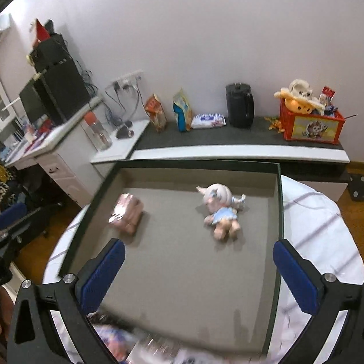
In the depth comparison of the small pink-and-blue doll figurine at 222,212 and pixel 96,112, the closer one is the small pink-and-blue doll figurine at 222,212.
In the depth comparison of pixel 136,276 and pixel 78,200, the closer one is pixel 136,276.
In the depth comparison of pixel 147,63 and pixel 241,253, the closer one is pixel 241,253.
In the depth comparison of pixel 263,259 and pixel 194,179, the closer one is pixel 263,259.
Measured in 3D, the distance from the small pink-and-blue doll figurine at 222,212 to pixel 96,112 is 1167 mm.
